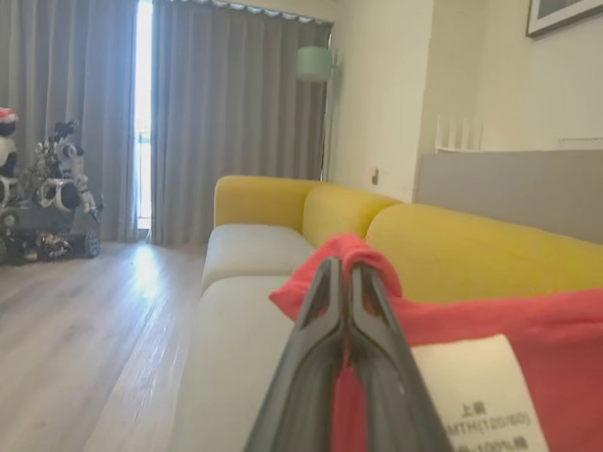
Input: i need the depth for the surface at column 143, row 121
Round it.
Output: around 3.4 m
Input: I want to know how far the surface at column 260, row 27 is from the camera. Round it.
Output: around 3.4 m
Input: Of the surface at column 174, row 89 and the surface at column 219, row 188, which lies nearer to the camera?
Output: the surface at column 219, row 188
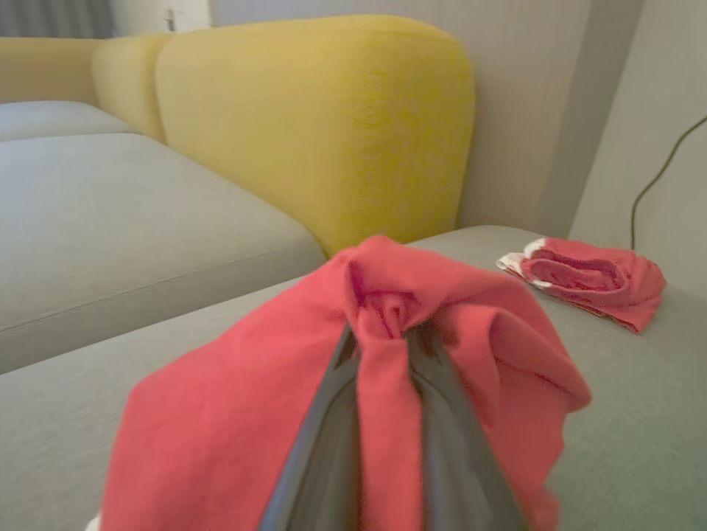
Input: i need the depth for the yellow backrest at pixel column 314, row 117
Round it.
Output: around 0.6 m
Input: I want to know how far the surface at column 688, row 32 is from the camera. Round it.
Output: around 0.5 m
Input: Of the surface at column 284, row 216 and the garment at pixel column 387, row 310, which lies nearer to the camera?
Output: the garment at pixel column 387, row 310
